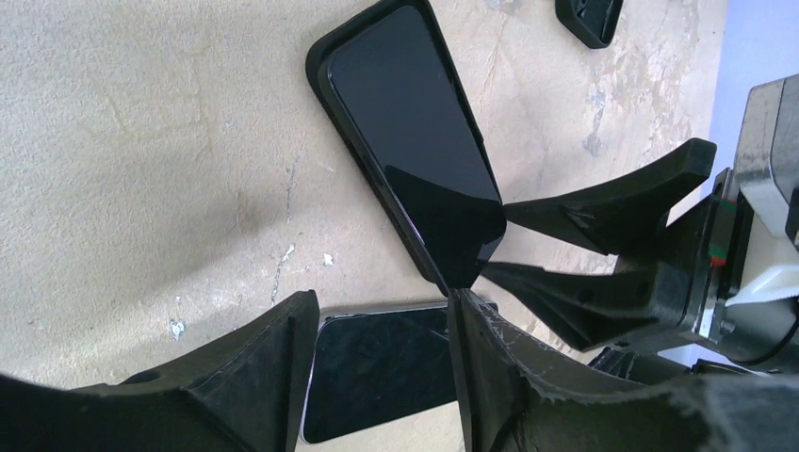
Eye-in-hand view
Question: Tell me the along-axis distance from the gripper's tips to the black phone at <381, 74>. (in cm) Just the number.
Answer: 10.0

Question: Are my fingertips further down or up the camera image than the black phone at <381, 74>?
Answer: down

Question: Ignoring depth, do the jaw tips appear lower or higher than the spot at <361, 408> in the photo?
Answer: higher

